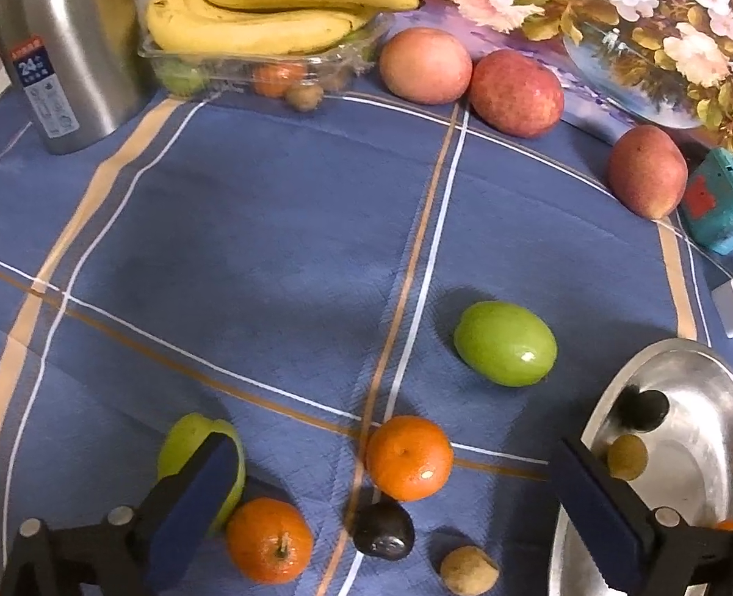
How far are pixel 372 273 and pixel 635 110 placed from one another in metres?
0.308

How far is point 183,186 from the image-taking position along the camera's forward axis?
0.211m

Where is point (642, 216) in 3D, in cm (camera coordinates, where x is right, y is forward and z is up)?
(22.8, 24.5, 7.3)

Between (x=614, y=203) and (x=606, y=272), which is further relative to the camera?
(x=614, y=203)

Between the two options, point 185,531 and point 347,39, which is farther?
point 347,39

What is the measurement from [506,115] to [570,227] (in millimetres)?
99

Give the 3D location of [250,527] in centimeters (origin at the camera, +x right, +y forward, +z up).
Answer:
(-4.5, 11.7, -8.5)

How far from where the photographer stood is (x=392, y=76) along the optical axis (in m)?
0.250

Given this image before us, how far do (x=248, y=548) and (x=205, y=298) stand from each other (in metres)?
0.122

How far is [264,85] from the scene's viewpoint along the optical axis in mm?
244

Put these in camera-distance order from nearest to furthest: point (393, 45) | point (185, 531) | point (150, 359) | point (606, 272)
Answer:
point (185, 531), point (150, 359), point (606, 272), point (393, 45)

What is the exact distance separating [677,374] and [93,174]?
1.398ft

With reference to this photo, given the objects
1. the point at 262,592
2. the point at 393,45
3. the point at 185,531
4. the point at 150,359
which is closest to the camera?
the point at 185,531

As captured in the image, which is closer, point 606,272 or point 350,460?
point 350,460

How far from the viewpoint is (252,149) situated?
0.751 ft

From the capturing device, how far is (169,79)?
0.232 m

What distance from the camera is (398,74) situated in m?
0.246

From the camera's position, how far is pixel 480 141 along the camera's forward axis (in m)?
0.255

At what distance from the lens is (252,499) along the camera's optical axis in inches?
5.66

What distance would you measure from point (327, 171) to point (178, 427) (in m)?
0.168

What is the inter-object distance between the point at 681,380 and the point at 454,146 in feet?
0.743

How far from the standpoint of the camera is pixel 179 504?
0.068 metres

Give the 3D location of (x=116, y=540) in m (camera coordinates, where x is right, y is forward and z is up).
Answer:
(-0.052, 0.051, -0.047)
